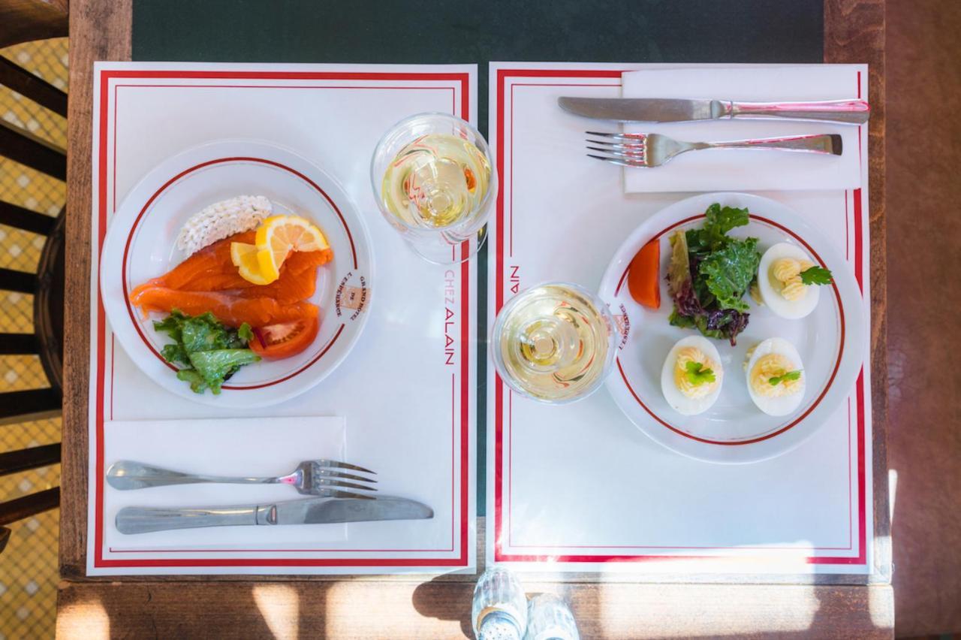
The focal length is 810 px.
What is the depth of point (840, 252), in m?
0.60
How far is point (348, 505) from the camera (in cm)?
62.2
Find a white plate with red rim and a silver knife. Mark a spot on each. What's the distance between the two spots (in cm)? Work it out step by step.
White plate with red rim: pixel (734, 405), depth ≈ 62.4 cm
Silver knife: pixel (272, 513), depth ≈ 61.9 cm
Offset across the image ≈ 36.5 cm
Depth offset = 62.4 - 61.9 = 0.5 cm
Total distance = √(offset across the image² + depth offset²) = √(36.5² + 0.5²) = 36.5 cm
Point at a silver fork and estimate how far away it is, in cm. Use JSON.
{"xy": [297, 478], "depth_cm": 62.5}
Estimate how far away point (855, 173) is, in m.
0.62
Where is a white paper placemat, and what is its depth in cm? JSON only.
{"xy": [391, 351], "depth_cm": 63.5}
